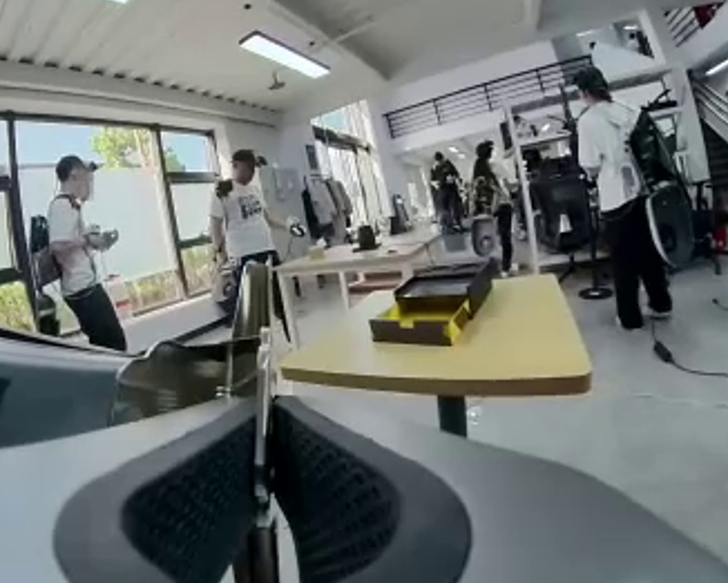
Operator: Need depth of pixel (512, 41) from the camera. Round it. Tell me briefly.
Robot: 1160 cm or so.
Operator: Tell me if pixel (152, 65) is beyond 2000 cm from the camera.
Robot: no
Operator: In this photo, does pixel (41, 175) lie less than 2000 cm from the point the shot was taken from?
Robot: yes
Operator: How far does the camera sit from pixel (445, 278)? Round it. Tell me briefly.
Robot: Depth: 341 cm.
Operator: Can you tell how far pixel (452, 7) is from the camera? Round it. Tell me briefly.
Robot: Pixel (452, 7) sits about 946 cm away.
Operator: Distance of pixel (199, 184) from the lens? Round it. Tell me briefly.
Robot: 1309 cm or so.
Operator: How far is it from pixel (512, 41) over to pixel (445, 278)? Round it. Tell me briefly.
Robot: Around 1383 cm, point to point.
